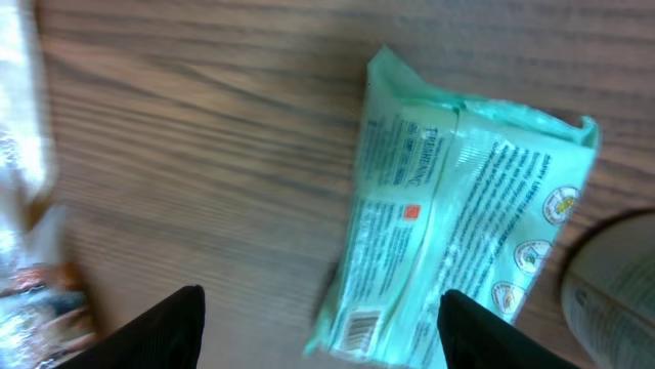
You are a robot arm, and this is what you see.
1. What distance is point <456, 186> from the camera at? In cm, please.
About 10.6 centimeters from the camera.
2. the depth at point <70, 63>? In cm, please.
I'd estimate 13.9 centimeters.
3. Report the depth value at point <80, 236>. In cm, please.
16.4 centimeters from the camera.
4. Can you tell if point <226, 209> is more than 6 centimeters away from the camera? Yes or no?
yes
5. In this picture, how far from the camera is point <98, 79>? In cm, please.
13.9 centimeters.
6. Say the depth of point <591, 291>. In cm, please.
About 11.6 centimeters from the camera.
